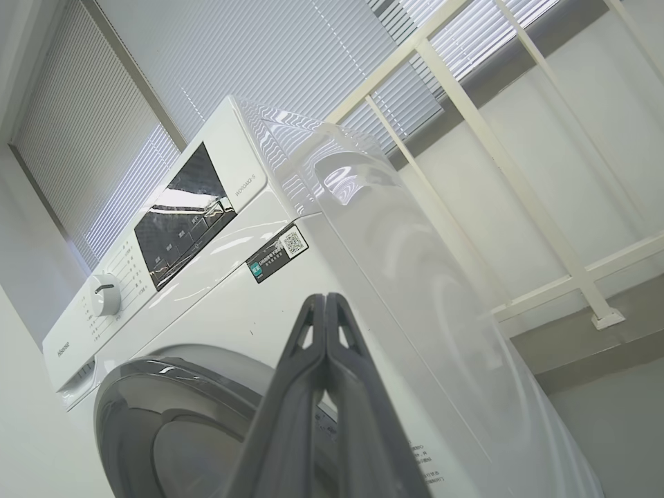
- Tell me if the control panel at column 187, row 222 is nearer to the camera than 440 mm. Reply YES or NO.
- YES
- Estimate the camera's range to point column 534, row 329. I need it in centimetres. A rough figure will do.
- 103 cm
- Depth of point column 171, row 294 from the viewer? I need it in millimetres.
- 346 mm
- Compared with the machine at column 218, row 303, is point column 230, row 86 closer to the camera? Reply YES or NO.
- NO
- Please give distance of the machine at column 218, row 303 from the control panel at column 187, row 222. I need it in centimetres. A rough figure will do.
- 9 cm
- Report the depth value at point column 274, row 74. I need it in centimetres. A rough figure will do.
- 111 cm
